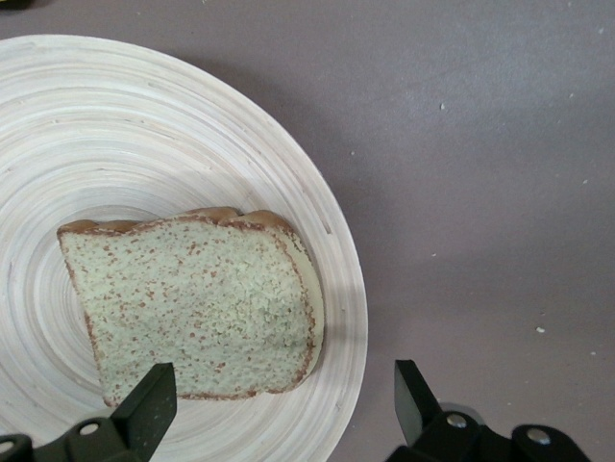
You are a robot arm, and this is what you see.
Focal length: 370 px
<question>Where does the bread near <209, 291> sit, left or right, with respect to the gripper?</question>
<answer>left</answer>
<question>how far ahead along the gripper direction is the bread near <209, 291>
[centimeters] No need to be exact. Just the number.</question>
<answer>4</answer>
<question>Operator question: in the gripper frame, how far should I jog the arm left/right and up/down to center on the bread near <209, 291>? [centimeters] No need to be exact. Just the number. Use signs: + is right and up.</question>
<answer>-4, 2</answer>
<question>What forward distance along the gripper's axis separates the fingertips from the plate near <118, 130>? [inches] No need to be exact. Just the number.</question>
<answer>2</answer>
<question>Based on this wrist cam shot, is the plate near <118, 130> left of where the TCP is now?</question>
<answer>Yes</answer>
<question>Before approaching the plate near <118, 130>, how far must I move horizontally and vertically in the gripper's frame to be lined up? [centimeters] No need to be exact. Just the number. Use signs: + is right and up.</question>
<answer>-9, 11</answer>
